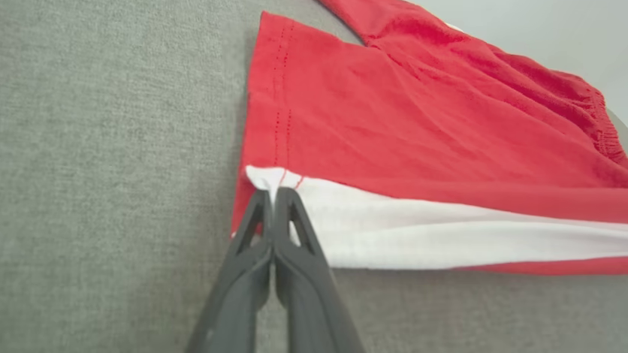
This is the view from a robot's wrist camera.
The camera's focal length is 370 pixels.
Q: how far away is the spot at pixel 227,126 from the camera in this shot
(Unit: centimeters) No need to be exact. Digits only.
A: 14
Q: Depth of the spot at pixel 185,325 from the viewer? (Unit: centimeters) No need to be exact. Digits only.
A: 10
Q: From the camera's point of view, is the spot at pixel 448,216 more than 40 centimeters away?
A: Nope.
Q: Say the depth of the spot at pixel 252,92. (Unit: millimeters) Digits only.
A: 155
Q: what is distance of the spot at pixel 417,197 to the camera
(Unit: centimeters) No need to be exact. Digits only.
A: 16
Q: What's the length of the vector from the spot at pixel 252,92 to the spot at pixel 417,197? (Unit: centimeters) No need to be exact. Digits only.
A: 8
